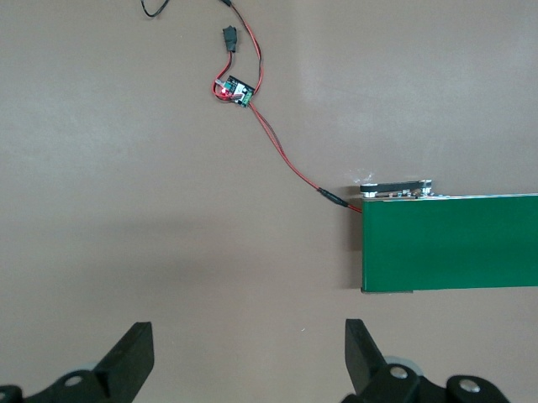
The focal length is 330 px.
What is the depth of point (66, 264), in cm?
60.8
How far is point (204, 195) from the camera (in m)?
0.582
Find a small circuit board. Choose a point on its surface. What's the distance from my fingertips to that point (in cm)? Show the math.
Where the fingertips would meet: at (251, 328), depth ≈ 16.4 cm
Small circuit board: at (241, 91), depth ≈ 54.4 cm
Ahead = object depth − fingertip depth = 54.4 − 16.4 = 38.0 cm
Right of the fingertips ≈ -4.0 cm
Down from the fingertips ≈ -25.2 cm
Straight-line distance = √(ahead² + right² + down²) = √(38.0² + (-4.0)² + (-25.2)²) = 45.8 cm
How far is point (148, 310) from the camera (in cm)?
61.6
